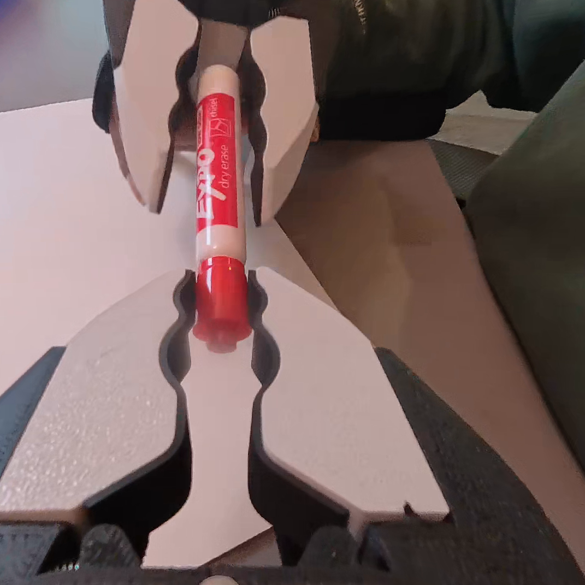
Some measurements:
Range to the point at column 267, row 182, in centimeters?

Looks like 16.9 cm.

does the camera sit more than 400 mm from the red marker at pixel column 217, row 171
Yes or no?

no

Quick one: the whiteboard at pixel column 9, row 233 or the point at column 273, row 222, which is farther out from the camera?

Looks like the point at column 273, row 222.

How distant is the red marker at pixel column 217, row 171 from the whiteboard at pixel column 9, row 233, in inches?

Close to 6.5 in.

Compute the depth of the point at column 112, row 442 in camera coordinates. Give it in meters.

Roughly 0.069 m.

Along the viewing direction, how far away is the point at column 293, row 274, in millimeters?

Close to 277 mm.

